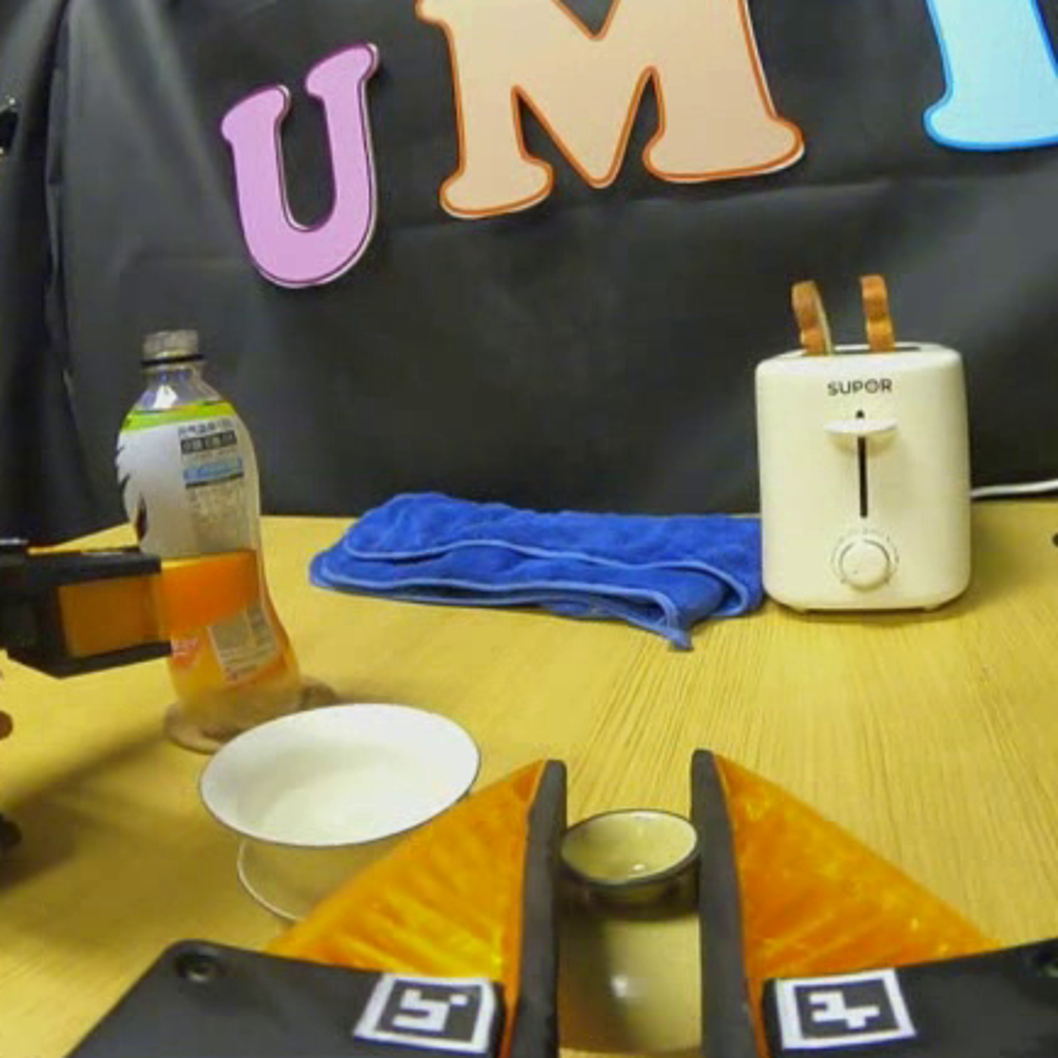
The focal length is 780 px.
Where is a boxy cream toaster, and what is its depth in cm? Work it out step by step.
Location: (861, 406)
Edges: (759, 452), (967, 442)
Apparent size = sqrt((967 - 759)^2 + (452 - 442)^2) = 208 px
Real size ≈ 11.9 cm
Distance = focal length * real size / apparent size = 780 * 11.9 / 208 = 44.6 cm
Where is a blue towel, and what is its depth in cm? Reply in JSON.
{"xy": [656, 572], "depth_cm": 47.7}
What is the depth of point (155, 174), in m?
0.933
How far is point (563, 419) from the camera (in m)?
0.816
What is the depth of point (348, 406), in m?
0.881
